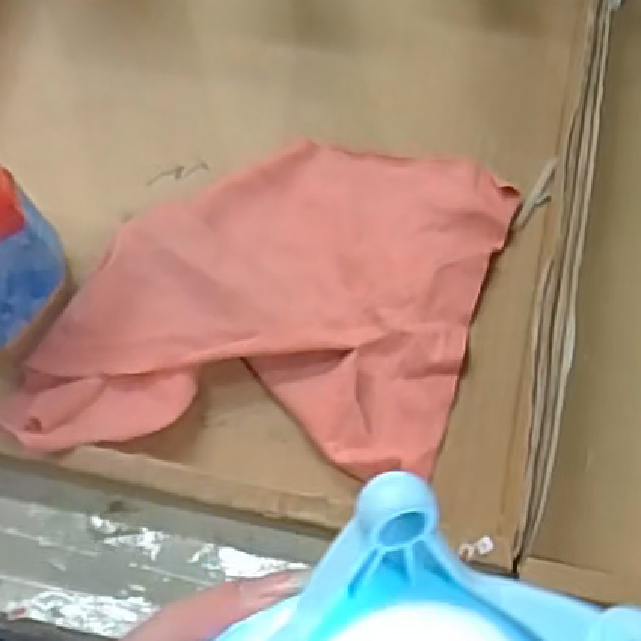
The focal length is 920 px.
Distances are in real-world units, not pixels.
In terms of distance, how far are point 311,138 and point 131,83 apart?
0.349 ft

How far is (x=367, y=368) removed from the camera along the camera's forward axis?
0.43m

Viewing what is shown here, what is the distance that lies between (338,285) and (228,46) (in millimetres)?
157

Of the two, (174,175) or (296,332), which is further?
(174,175)

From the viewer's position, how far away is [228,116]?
19.11 inches

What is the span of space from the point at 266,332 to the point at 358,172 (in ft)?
0.36

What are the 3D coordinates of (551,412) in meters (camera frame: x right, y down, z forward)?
(0.093, 0.037, 0.368)

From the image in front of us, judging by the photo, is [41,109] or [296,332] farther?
[41,109]

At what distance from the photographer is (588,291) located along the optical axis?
433 mm

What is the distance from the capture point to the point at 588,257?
1.439 ft

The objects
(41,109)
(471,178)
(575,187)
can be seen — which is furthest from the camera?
(41,109)

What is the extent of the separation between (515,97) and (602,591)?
0.25 meters

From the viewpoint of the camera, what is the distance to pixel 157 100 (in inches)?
19.56

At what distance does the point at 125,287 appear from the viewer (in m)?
0.43

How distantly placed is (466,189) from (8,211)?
0.21 meters

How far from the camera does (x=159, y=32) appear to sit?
0.52 metres

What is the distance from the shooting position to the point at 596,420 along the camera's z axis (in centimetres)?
41.3

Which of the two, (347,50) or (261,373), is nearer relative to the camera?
(261,373)

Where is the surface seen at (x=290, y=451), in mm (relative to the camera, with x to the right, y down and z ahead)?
(-14, 59, 420)

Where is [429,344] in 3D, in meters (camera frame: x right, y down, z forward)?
(0.050, 0.011, 0.423)

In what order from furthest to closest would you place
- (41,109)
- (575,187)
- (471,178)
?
(41,109) → (471,178) → (575,187)

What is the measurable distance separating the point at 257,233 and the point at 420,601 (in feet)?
1.05

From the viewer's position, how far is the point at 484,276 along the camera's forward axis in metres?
0.44
